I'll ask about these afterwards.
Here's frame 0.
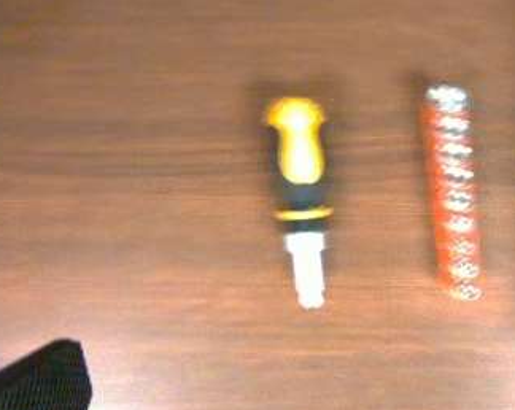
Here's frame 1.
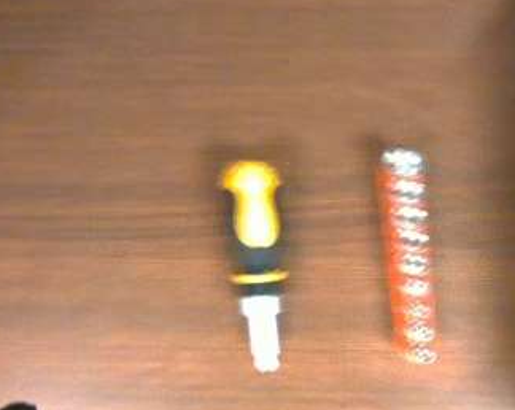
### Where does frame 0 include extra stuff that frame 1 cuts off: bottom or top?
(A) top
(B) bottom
B

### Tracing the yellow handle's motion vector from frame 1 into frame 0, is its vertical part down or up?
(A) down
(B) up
B

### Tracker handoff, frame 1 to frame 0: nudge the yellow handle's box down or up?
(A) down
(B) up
B

